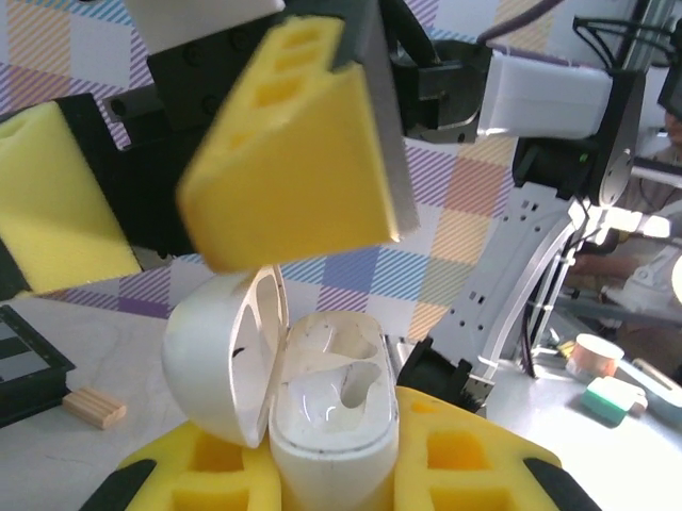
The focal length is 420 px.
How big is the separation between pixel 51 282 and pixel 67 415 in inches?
16.94

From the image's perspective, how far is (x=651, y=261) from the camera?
1.137 metres

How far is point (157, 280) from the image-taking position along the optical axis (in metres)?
0.735

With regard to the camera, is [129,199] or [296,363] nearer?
[296,363]

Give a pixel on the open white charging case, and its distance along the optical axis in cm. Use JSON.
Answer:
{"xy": [330, 426], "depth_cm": 6.0}

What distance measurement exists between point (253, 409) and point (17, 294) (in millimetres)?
76

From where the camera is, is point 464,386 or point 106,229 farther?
point 464,386

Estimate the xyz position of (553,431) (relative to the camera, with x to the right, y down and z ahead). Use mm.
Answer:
(310, 248, 587)

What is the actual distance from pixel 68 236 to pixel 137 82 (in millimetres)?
627

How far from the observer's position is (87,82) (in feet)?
2.087

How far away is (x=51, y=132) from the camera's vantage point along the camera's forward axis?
0.116 m

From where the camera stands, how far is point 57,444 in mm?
409

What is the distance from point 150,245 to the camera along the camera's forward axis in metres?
0.150

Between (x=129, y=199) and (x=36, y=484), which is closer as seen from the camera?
(x=129, y=199)

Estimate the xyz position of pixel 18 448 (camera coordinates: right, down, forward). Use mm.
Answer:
(-303, 184, 397)

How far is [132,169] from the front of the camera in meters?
0.145

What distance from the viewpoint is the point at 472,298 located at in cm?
41.6

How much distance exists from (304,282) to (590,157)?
0.484 m
